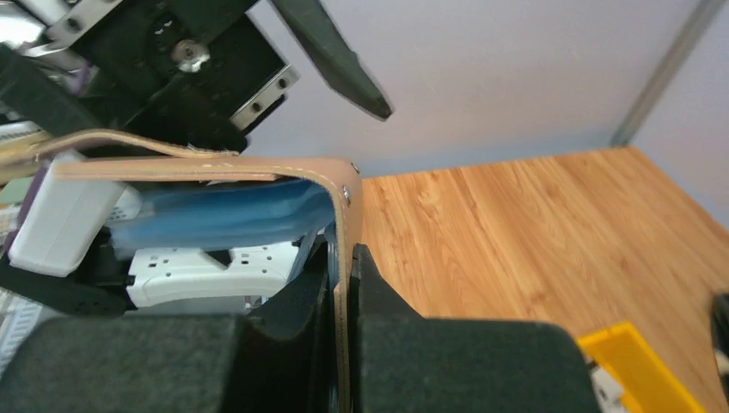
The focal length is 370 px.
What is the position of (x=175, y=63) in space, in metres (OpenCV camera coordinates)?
(-0.091, -0.070, 0.181)

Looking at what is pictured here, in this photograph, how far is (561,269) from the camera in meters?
0.63

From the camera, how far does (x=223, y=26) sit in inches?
6.97

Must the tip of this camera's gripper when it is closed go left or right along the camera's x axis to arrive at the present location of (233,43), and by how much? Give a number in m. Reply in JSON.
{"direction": "left", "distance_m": 0.059}

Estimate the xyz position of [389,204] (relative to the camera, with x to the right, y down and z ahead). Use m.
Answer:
(0.055, 0.000, 0.727)

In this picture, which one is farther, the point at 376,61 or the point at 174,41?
the point at 376,61

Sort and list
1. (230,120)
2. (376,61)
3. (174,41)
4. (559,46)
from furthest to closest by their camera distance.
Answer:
(559,46) > (376,61) > (230,120) > (174,41)

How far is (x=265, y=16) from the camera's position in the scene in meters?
0.55

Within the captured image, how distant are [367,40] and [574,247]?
1.673 ft

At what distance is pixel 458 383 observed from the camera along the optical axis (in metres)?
0.03

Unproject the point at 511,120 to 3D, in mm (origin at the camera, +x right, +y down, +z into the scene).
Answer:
(319, -178, 779)

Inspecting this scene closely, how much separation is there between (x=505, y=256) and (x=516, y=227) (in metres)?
0.07

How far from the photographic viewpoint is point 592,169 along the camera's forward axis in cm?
79.7

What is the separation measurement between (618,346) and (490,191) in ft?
1.15

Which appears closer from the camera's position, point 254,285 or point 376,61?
point 254,285

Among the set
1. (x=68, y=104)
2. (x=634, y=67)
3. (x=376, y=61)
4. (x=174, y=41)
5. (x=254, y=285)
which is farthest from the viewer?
(x=634, y=67)

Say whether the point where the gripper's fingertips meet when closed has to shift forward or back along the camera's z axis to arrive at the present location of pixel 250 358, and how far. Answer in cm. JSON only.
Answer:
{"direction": "back", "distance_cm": 11.1}

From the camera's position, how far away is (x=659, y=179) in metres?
0.78

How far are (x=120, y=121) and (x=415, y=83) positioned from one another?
573mm

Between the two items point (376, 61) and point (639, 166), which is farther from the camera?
point (639, 166)

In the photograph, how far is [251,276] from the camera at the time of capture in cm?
44.0

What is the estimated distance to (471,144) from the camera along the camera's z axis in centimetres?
80.6

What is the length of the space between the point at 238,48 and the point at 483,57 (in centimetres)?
58.1

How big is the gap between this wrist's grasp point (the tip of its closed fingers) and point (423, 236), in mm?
540

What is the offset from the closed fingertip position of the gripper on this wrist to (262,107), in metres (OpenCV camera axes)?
(-0.049, -0.074, 0.059)

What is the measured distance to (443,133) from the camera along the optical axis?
768 mm

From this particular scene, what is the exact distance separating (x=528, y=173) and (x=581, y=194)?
110mm
